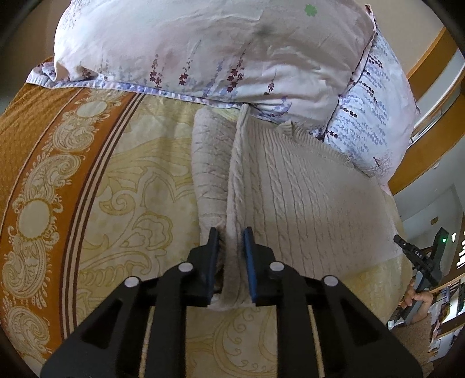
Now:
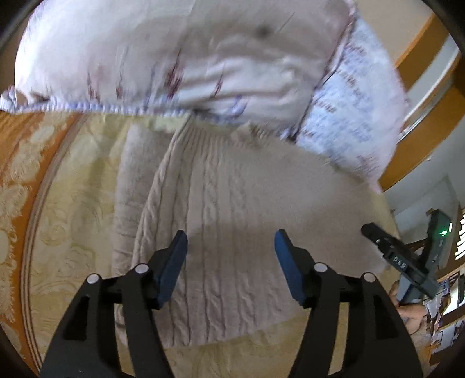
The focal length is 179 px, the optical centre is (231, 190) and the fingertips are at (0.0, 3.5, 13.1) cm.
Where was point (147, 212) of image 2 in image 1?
[235, 178]
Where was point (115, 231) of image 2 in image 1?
[201, 197]
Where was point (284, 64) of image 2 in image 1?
[320, 73]
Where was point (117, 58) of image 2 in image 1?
[188, 48]
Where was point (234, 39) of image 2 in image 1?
[287, 49]
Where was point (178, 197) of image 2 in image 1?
[252, 171]
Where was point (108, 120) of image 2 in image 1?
[166, 103]
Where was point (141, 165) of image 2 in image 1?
[216, 143]
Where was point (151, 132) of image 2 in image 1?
[219, 117]
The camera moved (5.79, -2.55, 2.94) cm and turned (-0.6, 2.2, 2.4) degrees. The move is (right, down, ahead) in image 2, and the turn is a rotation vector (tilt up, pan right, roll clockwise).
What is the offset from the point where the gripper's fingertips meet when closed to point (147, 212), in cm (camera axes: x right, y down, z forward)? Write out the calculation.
Same point in image 1: (235, 178)
Lens distortion: too large to triangulate
Depth: about 12.8 cm
Right of the camera: about -6.6 cm
Down from the camera: about 1.8 cm
From the fingertips = (right, down, depth) - fingertips = (-6.6, 1.8, 12.8) - (0.0, 3.5, 13.1) = (-6.6, -1.7, -0.3) cm
Between the fingers? no
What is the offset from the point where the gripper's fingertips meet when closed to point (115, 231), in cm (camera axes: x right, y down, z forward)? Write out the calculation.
Same point in image 1: (201, 197)
Lens distortion: too large to triangulate
Depth: about 11.2 cm
Right of the camera: about -8.8 cm
Down from the camera: about 3.1 cm
From the fingertips = (right, down, depth) - fingertips = (-8.8, 3.1, 11.2) - (0.0, 3.5, 13.1) = (-8.8, -0.4, -1.9) cm
Between the fingers? no
